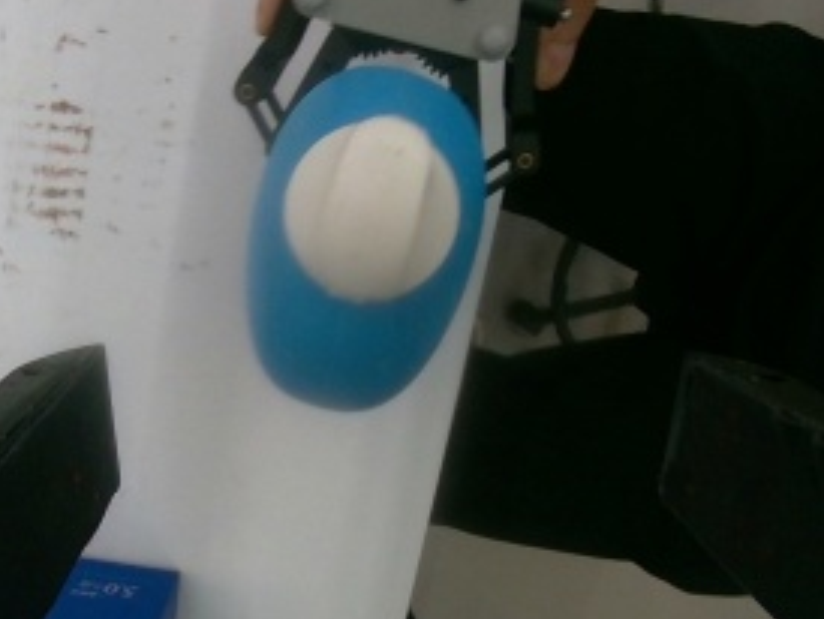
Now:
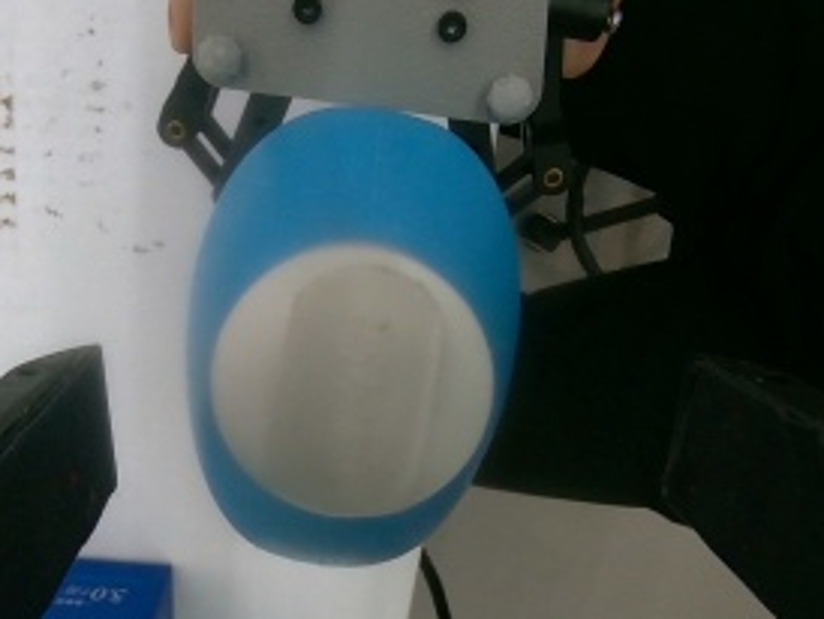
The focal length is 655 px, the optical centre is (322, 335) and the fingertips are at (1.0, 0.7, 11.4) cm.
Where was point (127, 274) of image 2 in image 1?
[172, 289]
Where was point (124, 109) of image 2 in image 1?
[187, 145]
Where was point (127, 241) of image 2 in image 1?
[175, 259]
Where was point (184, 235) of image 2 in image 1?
[226, 255]
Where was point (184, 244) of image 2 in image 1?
[226, 263]
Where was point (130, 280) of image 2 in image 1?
[173, 294]
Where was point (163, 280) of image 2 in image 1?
[204, 297]
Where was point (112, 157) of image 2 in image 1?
[171, 185]
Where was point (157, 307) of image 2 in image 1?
[195, 320]
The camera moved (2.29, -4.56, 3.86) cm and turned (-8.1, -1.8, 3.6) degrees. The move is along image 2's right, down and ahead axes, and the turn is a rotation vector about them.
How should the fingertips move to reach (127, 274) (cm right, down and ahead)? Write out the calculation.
In image 1: (172, 289)
Lens distortion: small
Without the rotation = (172, 289) rotated by (8.1, 1.8, -3.6) degrees = (185, 204)
Disparity in y = 204 − 274 = -70 px
Pixels from centre = 204 − 335 = -131 px
Depth = (focal length × move down − pixels from centre × move ahead) / disparity = (655 × (-4.56) − (-131) × 3.86) / (-70) = (-2986.8 − (-505.66)) / (-70) = -2481.14 / (-70) = 35.4 cm
Right of the camera = (x − centre x) × depth / focal length = (127 − 322) × 35.4 / 655 = -10.5 cm
Down from the camera = (y − centre y) × depth / focal length = (274 − 335) × 35.4 / 655 = -3.3 cm
Offset = (right, down, depth) − fingertips = (-10.5, -3.3, 35.4) − (1.0, 0.7, 11.4) = (-11.5, -4.0, 24.0) cm
Between the fingers? no
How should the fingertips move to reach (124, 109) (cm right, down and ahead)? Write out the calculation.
In image 1: (187, 145)
Lens distortion: small
Without the rotation = (187, 145) rotated by (8.1, 1.8, -3.6) degrees = (187, 50)
Disparity in x = 187 − 124 = 63 px
Pixels from centre = 187 − 322 = -135 px
Depth = (focal length × move right − pixels from centre × move ahead) / disparity = (655 × 2.29 − (-135) × 3.86) / 63 = (1499.95 − (-521.1)) / 63 = 2021.05 / 63 = 32.1 cm
Right of the camera = (x − centre x) × depth / focal length = (124 − 322) × 32.1 / 655 = -9.7 cm
Down from the camera = (y − centre y) × depth / focal length = (109 − 335) × 32.1 / 655 = -11.1 cm
Offset = (right, down, depth) − fingertips = (-9.7, -11.1, 32.1) − (1.0, 0.7, 11.4) = (-10.7, -11.8, 20.7) cm
Between the fingers? no
